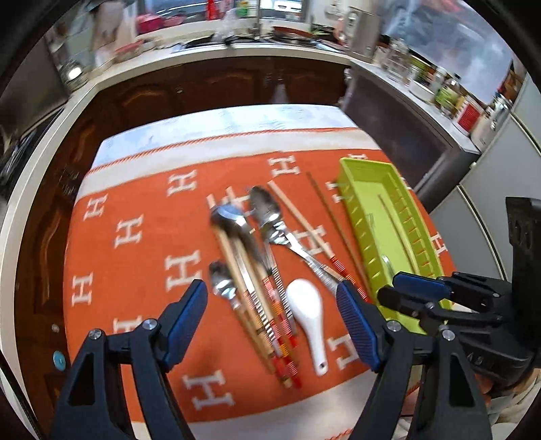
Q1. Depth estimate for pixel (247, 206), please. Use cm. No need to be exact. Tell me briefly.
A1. The camera sees pixel (247, 206) at a depth of 30 centimeters.

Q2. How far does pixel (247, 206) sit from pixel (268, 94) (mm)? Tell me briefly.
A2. From pixel (268, 94) to pixel (247, 206) it is 712 millimeters.

